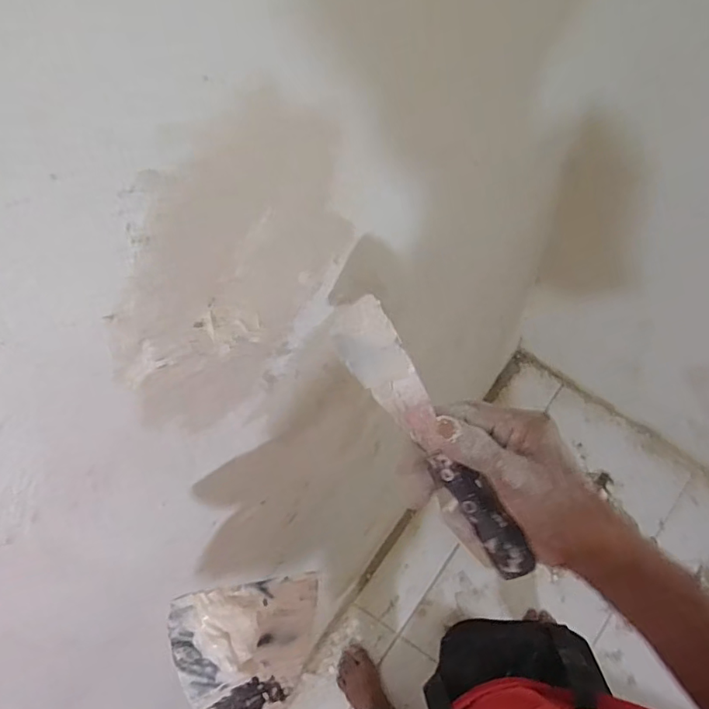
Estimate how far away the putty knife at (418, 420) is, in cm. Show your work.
Opposite edges: (344, 305), (516, 579)
Real size across the view ≈ 20.9 cm
Size in the image = √((516 − 344)² + (579 − 305)²) = 324 px
Focal length ≈ 560 px
Depth = focal length × real size ÷ size in the image = 560 × 20.9 ÷ 324 = 36.1 cm
